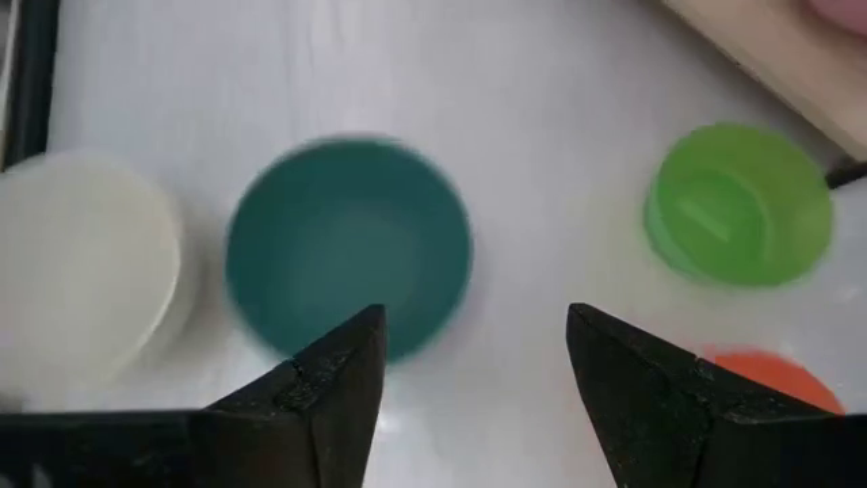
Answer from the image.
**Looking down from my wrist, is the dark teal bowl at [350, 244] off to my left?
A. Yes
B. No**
A

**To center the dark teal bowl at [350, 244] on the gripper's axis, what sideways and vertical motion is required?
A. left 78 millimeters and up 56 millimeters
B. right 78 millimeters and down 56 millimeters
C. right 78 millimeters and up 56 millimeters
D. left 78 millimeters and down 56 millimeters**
D

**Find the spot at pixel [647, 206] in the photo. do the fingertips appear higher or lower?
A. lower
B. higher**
A

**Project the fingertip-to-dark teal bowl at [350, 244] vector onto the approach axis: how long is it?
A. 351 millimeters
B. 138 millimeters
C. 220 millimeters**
C

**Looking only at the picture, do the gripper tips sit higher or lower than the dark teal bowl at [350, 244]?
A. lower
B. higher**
A

